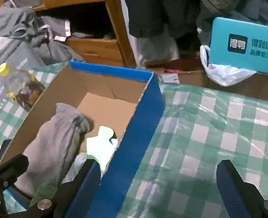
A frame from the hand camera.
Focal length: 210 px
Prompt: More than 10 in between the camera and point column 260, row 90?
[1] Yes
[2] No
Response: [1]

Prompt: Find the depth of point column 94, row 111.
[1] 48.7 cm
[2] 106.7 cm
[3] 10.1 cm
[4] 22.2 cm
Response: [1]

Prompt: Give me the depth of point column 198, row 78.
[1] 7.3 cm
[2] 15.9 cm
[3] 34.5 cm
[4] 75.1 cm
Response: [4]

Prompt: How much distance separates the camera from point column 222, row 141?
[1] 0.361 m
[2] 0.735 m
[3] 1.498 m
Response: [1]

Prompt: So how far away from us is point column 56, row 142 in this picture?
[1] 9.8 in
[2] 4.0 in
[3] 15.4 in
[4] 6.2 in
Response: [3]

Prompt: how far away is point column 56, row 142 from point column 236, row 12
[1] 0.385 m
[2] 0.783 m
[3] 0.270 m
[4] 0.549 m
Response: [4]

